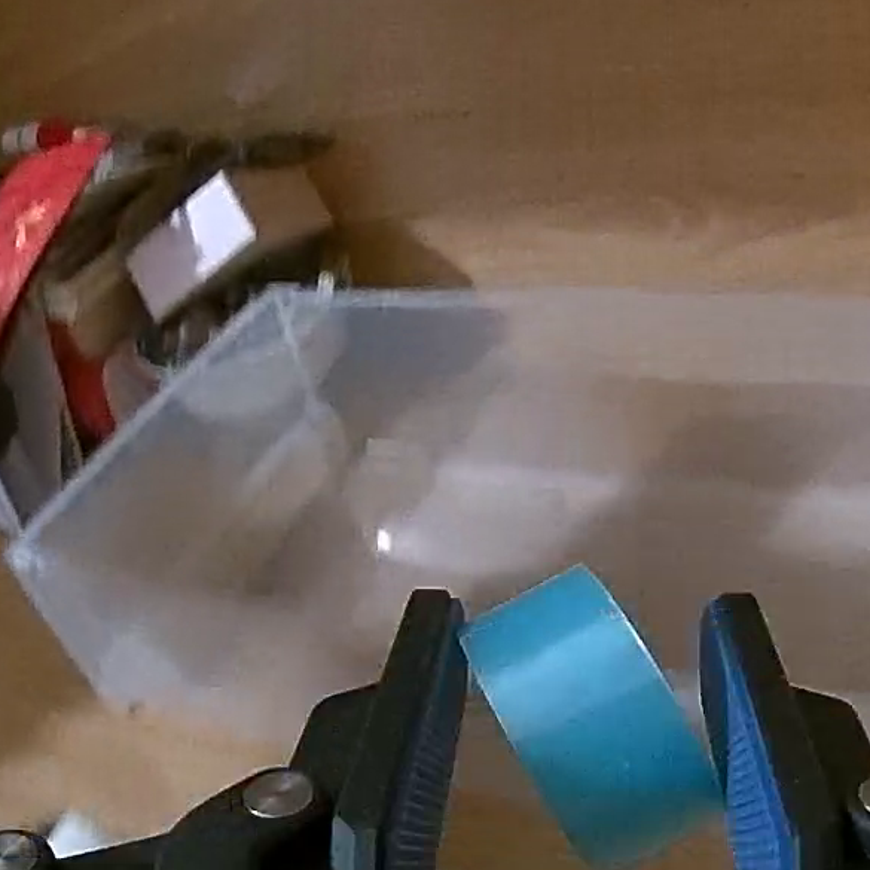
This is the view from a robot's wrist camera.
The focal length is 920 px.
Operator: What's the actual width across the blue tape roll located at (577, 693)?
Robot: 1.9 centimetres
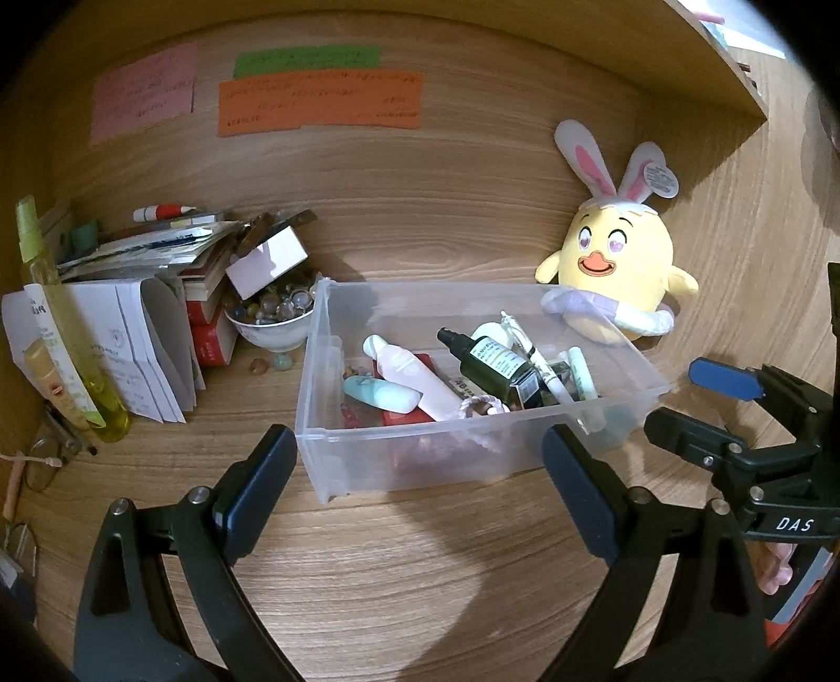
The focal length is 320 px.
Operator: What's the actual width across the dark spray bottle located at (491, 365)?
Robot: 3.9 centimetres
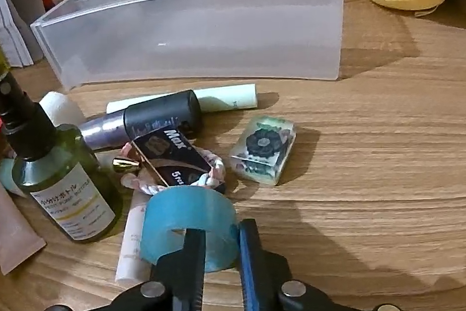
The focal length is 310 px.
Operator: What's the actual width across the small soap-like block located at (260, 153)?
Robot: 2.8 centimetres
